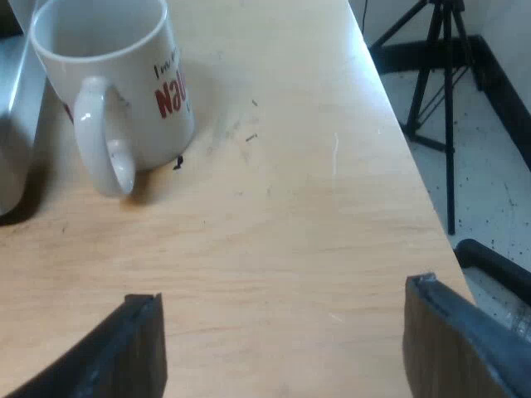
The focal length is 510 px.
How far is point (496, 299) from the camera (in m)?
1.147
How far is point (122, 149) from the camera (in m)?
0.332
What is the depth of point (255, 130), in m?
0.381
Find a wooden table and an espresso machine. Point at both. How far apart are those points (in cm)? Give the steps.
Wooden table: pixel (282, 215), depth ~ 33.3 cm
Espresso machine: pixel (12, 125), depth ~ 32.4 cm
Difference in the image plane ~ 18.0 cm
Depth difference = 33.3 - 32.4 = 0.9 cm
Straight-line distance = sqrt(difference in the image plane**2 + depth difference**2) = sqrt(18.0**2 + 0.9**2) = 18.0 cm
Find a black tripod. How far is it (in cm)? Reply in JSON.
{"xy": [449, 83], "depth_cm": 118.8}
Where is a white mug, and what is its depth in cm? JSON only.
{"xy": [115, 79], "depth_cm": 29.2}
